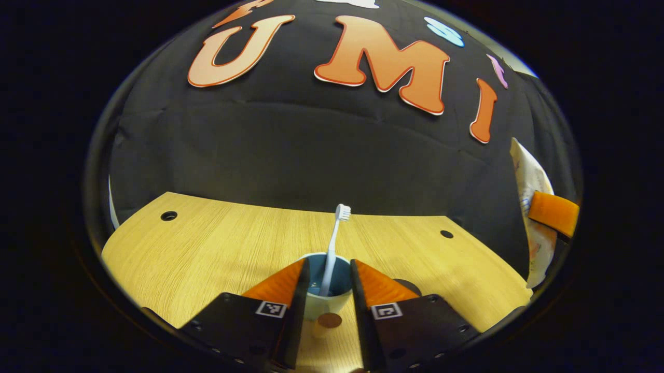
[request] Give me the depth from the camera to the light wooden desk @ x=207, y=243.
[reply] Its depth is about 25.1 centimeters.
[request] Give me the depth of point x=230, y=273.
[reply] Its depth is about 20.6 centimeters.
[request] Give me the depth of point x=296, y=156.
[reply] Its depth is about 38.7 centimeters.
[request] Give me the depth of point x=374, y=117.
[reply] Its depth is about 36.5 centimeters.
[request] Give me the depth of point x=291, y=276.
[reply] Its depth is about 11.3 centimeters.
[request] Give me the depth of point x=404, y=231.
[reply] Its depth is about 42.8 centimeters.
